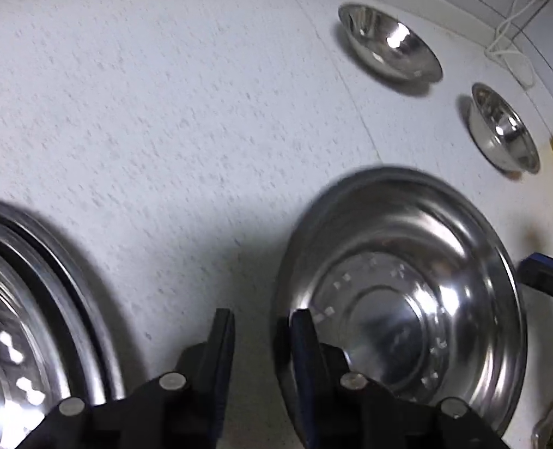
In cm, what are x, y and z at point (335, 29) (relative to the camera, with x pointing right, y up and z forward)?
(7.7, 24.9, 36.9)

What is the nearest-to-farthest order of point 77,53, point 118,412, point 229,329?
1. point 118,412
2. point 229,329
3. point 77,53

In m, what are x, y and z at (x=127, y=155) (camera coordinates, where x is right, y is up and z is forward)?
(-0.104, 0.049, 0.214)

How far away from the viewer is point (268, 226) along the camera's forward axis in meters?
0.223

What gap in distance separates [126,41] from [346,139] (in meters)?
0.227

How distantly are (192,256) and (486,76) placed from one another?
0.611m

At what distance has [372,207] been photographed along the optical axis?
18.4cm

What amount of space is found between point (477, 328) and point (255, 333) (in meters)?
0.142

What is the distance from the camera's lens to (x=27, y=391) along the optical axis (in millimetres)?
127

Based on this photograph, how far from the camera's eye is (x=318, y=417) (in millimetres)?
71

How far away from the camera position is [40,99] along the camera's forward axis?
210 mm

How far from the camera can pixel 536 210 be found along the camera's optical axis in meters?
0.355

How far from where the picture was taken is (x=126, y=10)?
28.4cm

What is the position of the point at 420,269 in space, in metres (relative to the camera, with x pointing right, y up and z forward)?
(0.093, -0.029, 0.200)

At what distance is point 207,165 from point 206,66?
0.366 feet

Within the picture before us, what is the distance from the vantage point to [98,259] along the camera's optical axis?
179 millimetres

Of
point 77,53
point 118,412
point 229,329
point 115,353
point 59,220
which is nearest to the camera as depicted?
point 118,412

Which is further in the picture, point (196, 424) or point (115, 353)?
point (115, 353)

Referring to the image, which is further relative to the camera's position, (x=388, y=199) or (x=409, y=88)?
(x=409, y=88)

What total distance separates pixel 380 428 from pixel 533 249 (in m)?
0.384

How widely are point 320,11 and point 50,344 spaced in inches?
18.28

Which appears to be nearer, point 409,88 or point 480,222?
point 480,222

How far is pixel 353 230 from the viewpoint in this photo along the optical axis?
0.186m
